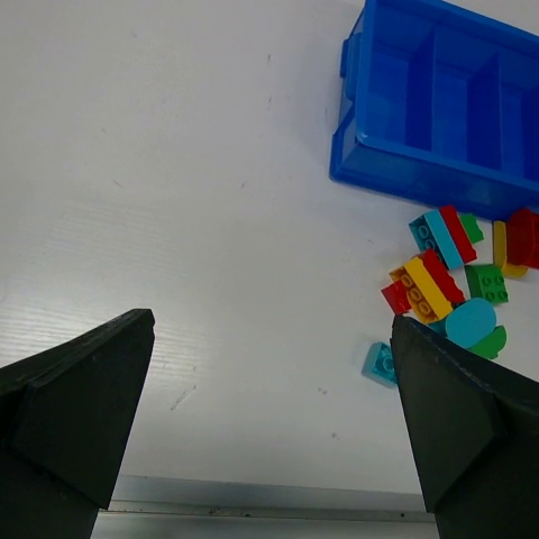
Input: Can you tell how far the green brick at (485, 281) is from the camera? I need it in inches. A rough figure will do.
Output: 18
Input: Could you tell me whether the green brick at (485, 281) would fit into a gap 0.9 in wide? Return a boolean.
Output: false
